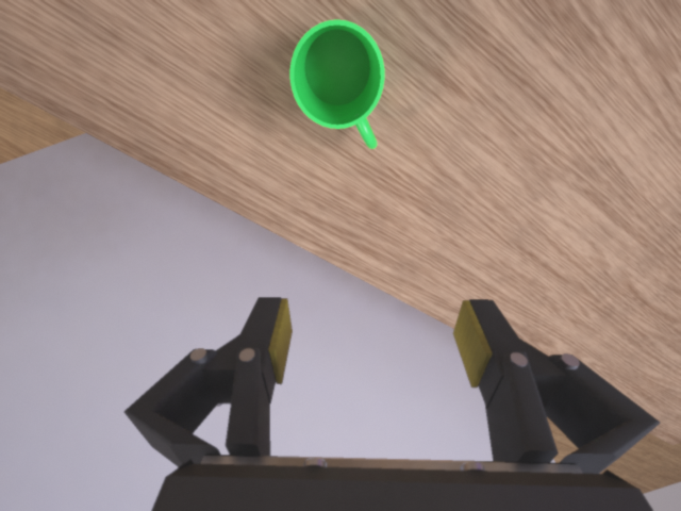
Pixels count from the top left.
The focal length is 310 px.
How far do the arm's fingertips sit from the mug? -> 0.286 meters
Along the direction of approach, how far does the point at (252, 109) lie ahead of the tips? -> 0.280 meters
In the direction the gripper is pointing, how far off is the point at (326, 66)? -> 0.280 meters
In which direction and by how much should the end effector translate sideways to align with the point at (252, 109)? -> 0.117 meters left
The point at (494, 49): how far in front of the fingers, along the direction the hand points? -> 0.290 meters
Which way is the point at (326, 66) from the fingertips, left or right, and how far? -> 0.035 meters left
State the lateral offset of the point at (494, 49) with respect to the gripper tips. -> 0.134 meters right
